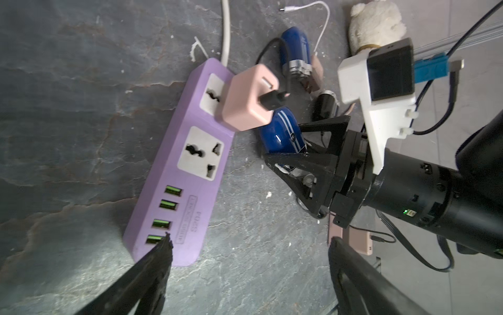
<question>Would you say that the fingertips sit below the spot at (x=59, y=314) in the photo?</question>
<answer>nope</answer>
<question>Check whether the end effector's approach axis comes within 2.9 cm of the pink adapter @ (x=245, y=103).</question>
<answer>nope</answer>
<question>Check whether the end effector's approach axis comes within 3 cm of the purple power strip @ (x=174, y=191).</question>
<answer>nope</answer>
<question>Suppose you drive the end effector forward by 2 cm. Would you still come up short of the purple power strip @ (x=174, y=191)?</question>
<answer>yep</answer>
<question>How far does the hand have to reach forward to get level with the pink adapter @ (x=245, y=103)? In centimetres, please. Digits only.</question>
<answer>6.5</answer>
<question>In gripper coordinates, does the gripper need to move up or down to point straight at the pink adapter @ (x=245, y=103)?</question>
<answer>up</answer>
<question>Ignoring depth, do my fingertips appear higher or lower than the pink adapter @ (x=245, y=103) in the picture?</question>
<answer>lower</answer>
